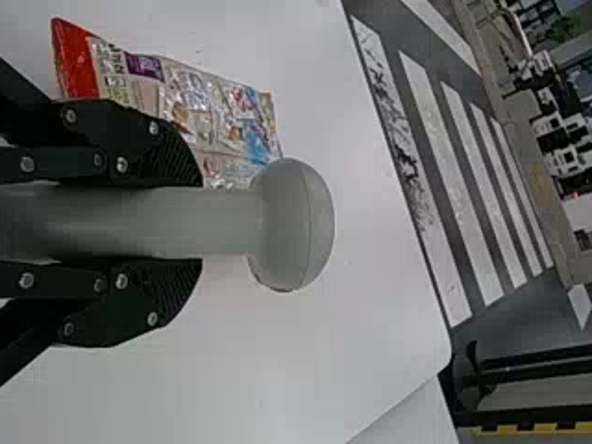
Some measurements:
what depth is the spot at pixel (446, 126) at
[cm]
371.5 centimeters
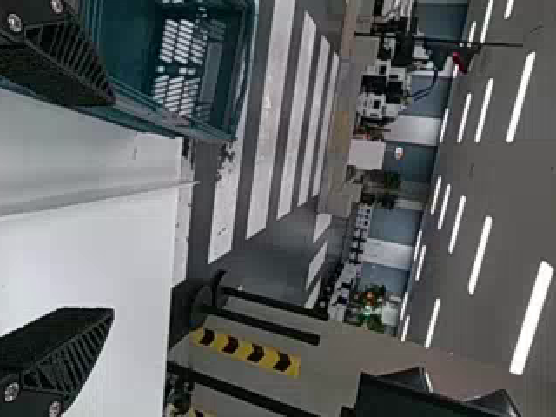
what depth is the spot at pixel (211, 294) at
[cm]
279.6 centimeters
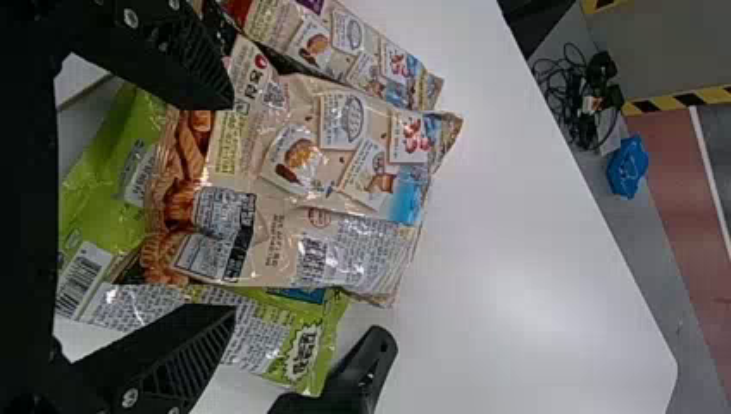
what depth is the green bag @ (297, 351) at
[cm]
30.7 centimeters
